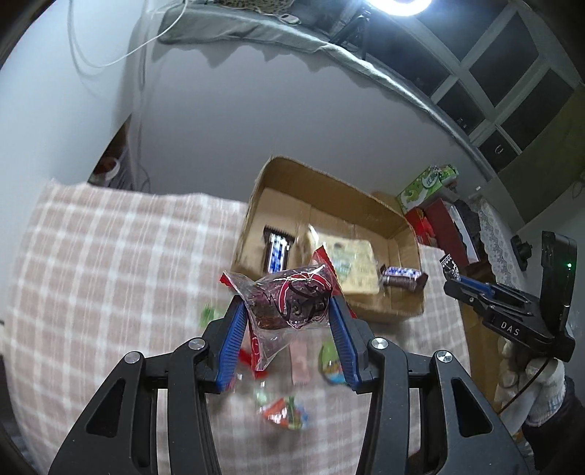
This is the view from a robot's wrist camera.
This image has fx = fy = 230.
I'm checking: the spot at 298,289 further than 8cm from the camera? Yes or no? yes
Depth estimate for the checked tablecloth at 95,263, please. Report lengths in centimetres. 18.4cm
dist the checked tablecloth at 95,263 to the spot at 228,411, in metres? 0.215m
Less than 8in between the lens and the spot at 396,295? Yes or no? no
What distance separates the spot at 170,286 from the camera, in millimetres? 215mm
